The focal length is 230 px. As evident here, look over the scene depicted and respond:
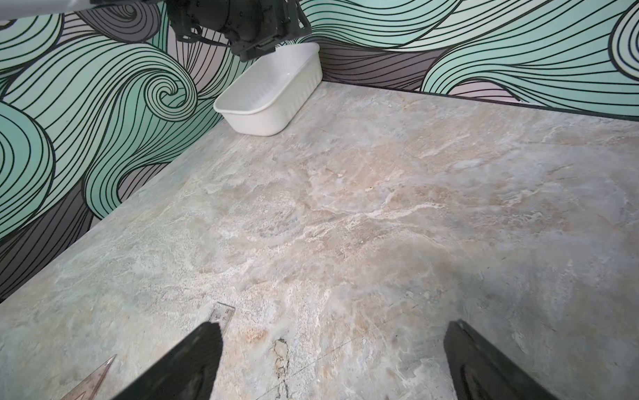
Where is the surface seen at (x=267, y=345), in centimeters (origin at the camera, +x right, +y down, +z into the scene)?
(-5.3, 14.0, 24.4)

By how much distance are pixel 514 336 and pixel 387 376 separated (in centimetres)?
10.9

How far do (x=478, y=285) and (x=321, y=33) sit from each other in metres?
0.524

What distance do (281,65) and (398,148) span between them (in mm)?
414

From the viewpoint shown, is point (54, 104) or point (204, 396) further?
point (54, 104)

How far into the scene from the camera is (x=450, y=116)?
13.83 inches

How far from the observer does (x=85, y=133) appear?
48.1 cm

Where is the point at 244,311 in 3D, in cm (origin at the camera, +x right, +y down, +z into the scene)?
(-8.6, 12.0, 27.5)

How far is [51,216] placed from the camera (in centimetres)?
48.8

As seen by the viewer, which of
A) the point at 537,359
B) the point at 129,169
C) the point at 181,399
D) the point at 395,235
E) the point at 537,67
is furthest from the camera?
the point at 129,169

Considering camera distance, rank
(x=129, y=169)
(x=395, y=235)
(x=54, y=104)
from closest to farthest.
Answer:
(x=395, y=235)
(x=54, y=104)
(x=129, y=169)

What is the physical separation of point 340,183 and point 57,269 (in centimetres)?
54.8

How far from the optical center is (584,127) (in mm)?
271

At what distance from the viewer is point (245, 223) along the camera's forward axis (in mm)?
360

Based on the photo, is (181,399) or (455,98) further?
(455,98)

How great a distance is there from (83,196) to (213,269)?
1.324 ft

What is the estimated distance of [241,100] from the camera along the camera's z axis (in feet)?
1.778

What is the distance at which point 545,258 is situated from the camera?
0.208 m

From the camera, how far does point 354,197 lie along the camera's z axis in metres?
0.321

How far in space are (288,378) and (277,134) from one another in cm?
39.0

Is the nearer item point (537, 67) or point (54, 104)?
point (537, 67)

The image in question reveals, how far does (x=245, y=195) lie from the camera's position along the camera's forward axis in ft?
1.312

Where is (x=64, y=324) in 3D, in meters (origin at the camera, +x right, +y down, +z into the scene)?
(-0.380, 0.173, 0.366)
